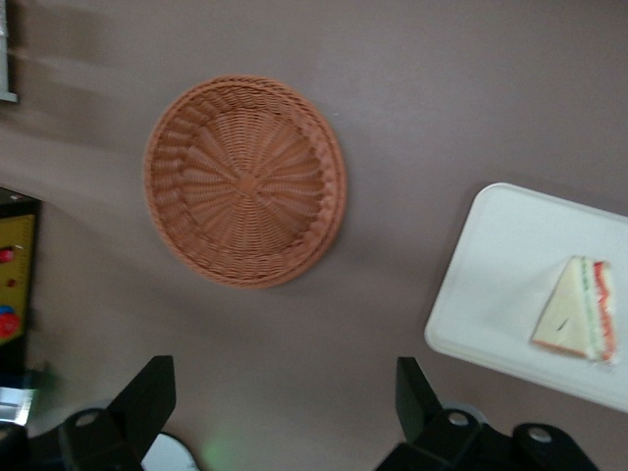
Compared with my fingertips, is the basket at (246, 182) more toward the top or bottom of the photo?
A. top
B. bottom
A.
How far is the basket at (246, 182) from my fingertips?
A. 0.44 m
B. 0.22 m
A.
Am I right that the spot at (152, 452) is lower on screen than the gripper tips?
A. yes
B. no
A.
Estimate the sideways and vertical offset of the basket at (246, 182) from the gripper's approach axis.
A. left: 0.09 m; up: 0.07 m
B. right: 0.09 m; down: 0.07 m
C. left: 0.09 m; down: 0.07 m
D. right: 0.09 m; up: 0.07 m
A.
